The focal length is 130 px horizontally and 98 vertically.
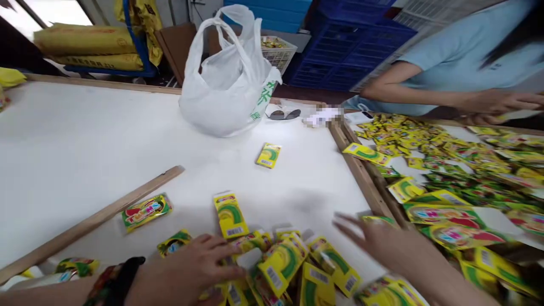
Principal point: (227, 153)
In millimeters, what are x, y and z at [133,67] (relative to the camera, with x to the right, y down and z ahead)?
(-906, -1101, 1284)

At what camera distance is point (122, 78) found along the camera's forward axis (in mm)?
1398

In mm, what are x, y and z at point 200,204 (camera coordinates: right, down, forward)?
(-68, 180, 351)

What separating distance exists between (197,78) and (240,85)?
0.086 m

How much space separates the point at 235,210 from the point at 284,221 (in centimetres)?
14.2

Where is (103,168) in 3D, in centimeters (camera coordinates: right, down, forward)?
(-56.3, 9.7, 60.6)

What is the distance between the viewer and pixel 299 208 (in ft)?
1.181

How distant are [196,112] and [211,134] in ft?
0.350

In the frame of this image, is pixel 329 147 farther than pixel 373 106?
No

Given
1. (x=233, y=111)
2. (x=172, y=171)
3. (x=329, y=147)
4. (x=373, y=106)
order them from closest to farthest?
(x=233, y=111) < (x=172, y=171) < (x=329, y=147) < (x=373, y=106)

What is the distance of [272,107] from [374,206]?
22.36 inches

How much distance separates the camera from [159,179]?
0.348m

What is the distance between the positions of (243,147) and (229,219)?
0.277 m

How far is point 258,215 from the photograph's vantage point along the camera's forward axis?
0.357 metres

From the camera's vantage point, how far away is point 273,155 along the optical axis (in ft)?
1.413

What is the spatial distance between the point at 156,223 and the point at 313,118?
0.718 m

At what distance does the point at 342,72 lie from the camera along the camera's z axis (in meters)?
1.721

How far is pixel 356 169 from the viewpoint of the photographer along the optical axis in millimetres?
436

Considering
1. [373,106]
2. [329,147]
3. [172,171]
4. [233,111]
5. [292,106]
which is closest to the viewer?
[233,111]

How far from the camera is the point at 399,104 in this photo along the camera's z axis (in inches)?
23.00

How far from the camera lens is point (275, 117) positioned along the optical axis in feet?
1.765

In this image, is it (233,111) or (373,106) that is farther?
(373,106)

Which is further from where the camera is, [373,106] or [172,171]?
[373,106]
